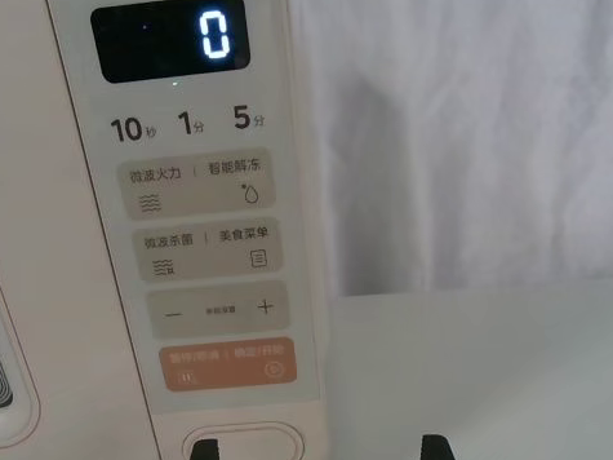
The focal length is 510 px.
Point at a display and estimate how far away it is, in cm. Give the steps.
Position in the image: (183, 35)
Edge pixels: (97, 46), (247, 29)
Apparent size = sqrt((247 - 97)^2 + (46 - 29)^2) = 151 px
Actual size ≈ 5.2 cm
Depth = focal length * actual size / apparent size = 510 * 5.2 / 151 = 17.6 cm
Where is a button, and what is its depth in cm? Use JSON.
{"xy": [263, 447], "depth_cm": 23.9}
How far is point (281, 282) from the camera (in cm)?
20.7
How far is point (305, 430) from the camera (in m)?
0.236
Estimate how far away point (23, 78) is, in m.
0.178
